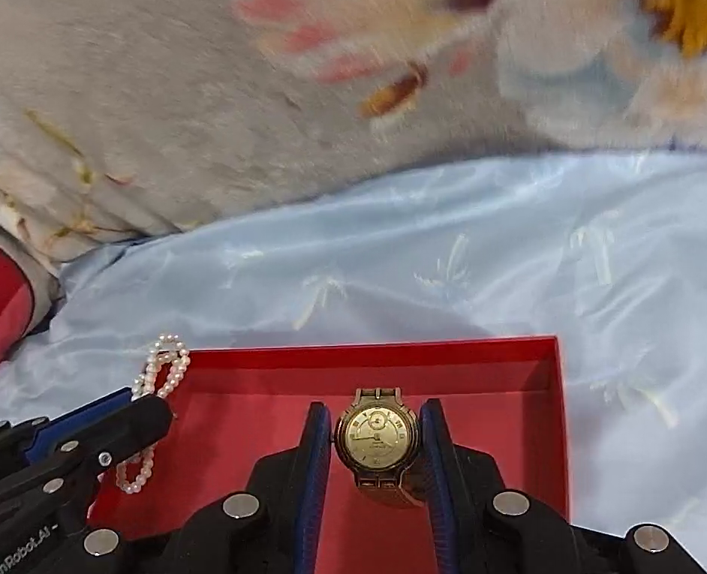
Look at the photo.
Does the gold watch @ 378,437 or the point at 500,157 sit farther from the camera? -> The point at 500,157
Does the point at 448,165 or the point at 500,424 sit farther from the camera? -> The point at 448,165
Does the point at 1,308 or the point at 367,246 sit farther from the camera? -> The point at 1,308
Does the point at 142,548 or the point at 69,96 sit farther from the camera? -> The point at 69,96
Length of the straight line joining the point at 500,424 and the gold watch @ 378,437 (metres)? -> 0.138 meters
